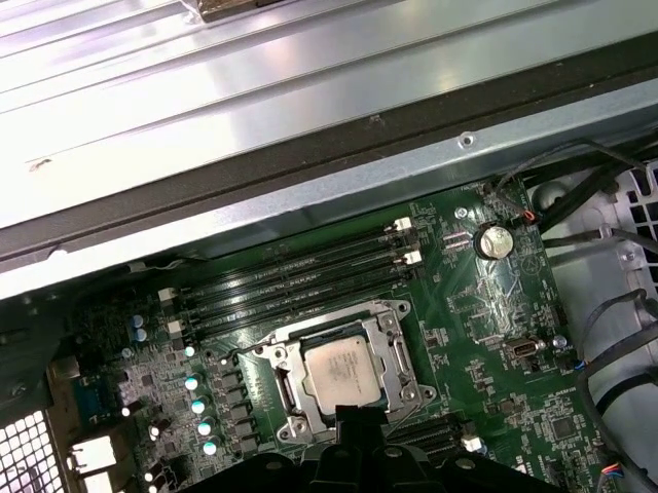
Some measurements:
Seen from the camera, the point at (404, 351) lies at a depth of 249 mm.
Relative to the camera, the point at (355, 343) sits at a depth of 247 mm.
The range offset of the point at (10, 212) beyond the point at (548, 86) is 178 mm.
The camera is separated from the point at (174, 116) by 283 mm.
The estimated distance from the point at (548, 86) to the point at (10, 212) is 336 mm.
